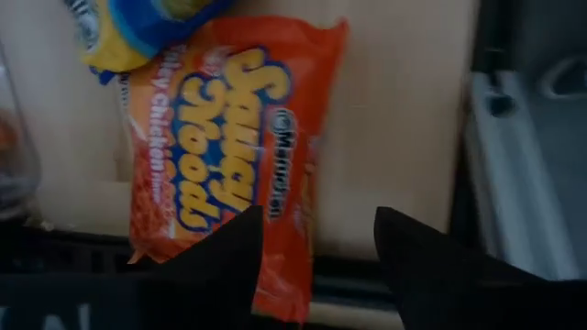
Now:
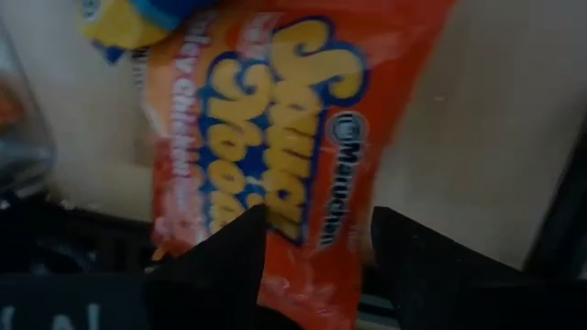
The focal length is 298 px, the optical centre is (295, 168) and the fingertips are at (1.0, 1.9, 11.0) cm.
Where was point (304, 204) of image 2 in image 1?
[253, 183]
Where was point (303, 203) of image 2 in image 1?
[252, 182]
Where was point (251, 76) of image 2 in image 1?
[210, 88]
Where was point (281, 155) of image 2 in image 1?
[233, 144]
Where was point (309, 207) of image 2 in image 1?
[257, 185]
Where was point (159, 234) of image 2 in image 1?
[137, 230]
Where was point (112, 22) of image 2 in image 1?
[107, 51]
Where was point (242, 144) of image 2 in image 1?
[204, 139]
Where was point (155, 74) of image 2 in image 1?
[137, 91]
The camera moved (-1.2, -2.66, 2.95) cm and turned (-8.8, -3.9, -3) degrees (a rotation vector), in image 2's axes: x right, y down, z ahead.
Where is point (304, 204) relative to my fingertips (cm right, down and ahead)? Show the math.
Match in image 1: (253, 183)
Lens distortion: small
Corrected for the turn = (253, 183) rotated by (8.8, 3.9, 3) degrees = (274, 135)
Parallax in y = 135 − 204 = -69 px
Pixels from centre = 135 − 168 = -33 px
Depth = (focal length × move down − pixels from centre × move ahead) ÷ parallax = (298 × (-2.66) − (-33) × 2.95) ÷ (-69) = (-792.68 − (-97.35)) ÷ (-69) = -695.33 ÷ (-69) = 10.1 cm
Right of the camera = (x − centre x) × depth ÷ focal length = (304 − 295) × 10.1 ÷ 298 = 0.3 cm
Down from the camera = (y − centre y) × depth ÷ focal length = (204 − 168) × 10.1 ÷ 298 = 1.2 cm
Offset = (right, down, depth) − fingertips = (0.3, 1.2, 10.1) − (1.0, 1.9, 11.0) = (-0.7, -0.7, -0.9) cm
Would closing now pinch that exact spot? yes
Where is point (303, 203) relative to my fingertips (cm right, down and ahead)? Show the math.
Match in image 1: (252, 182)
Lens distortion: small
Corrected for the turn = (252, 182) rotated by (8.8, 3.9, 3) degrees = (273, 134)
Parallax in y = 134 − 203 = -69 px
Pixels from centre = 134 − 168 = -34 px
Depth = (focal length × move down − pixels from centre × move ahead) ÷ parallax = (298 × (-2.66) − (-34) × 2.95) ÷ (-69) = (-792.68 − (-100.3)) ÷ (-69) = -692.38 ÷ (-69) = 10.0 cm
Right of the camera = (x − centre x) × depth ÷ focal length = (303 − 295) × 10.0 ÷ 298 = 0.3 cm
Down from the camera = (y − centre y) × depth ÷ focal length = (203 − 168) × 10.0 ÷ 298 = 1.2 cm
Offset = (right, down, depth) − fingertips = (0.3, 1.2, 10.0) − (1.0, 1.9, 11.0) = (-0.7, -0.7, -1.0) cm
Would closing now pinch that exact spot? maybe
